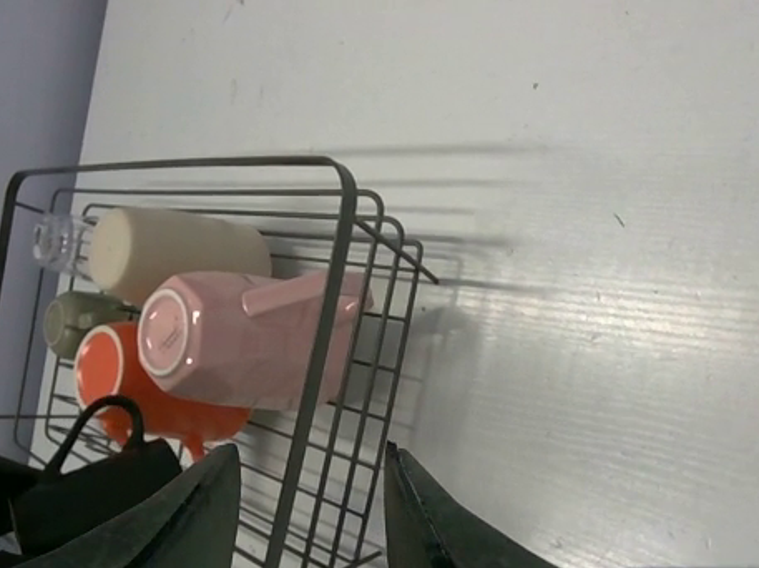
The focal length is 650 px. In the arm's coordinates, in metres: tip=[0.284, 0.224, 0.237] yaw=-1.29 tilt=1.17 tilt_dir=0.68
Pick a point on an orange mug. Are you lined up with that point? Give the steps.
Orange mug: pixel (107, 359)
Going straight down, the gripper lands at: (641, 466)
Gap right in the image ≈ -0.269 m
Gap up in the image ≈ 0.067 m
Image right, in the arm's axes = (cos(yaw), sin(yaw)) = (cos(-1.29), sin(-1.29)) = (0.277, -0.961)
Image up, in the arm's axes = (-sin(yaw), cos(yaw)) = (0.961, 0.277)
Move = gap right × image right + gap up × image up = -0.269 × (0.277, -0.961) + 0.067 × (0.961, 0.277) = (-0.010, 0.277) m
Goal = tip + move = (0.284, 0.224) + (-0.010, 0.277) = (0.274, 0.501) m
Length of the move = √((-0.010)² + 0.277²) = 0.277 m
Lined up (within 0.02 m)? 0.277 ≥ 0.02, so no
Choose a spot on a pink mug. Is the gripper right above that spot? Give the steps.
Pink mug: pixel (225, 336)
Going straight down, the gripper lands at: (641, 466)
Gap right in the image ≈ -0.162 m
Gap up in the image ≈ 0.069 m
Image right, in the arm's axes = (cos(yaw), sin(yaw)) = (cos(-1.29), sin(-1.29)) = (0.277, -0.961)
Image up, in the arm's axes = (-sin(yaw), cos(yaw)) = (0.961, 0.277)
Move = gap right × image right + gap up × image up = -0.162 × (0.277, -0.961) + 0.069 × (0.961, 0.277) = (0.021, 0.175) m
Goal = tip + move = (0.284, 0.224) + (0.021, 0.175) = (0.305, 0.399) m
Length of the move = √(0.021² + 0.175²) = 0.176 m
Lined up (within 0.02 m)? 0.176 ≥ 0.02, so no
